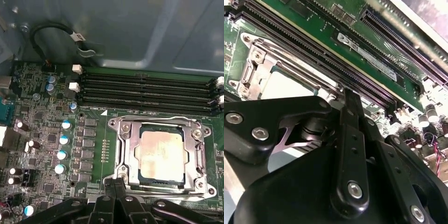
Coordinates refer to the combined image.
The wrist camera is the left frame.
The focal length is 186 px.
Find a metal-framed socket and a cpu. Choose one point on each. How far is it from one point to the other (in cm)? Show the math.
Metal-framed socket: pixel (123, 150), depth ≈ 17.3 cm
Cpu: pixel (161, 153), depth ≈ 16.9 cm
Gap in the image plane ≈ 3.4 cm
Depth gap = 17.3 − 16.9 = 0.4 cm
Total distance = √(gap in the image plane² + depth gap²) = √(3.4² + 0.4²) = 3.4 cm
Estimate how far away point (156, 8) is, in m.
0.133
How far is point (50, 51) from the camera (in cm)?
18.6
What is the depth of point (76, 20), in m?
0.150
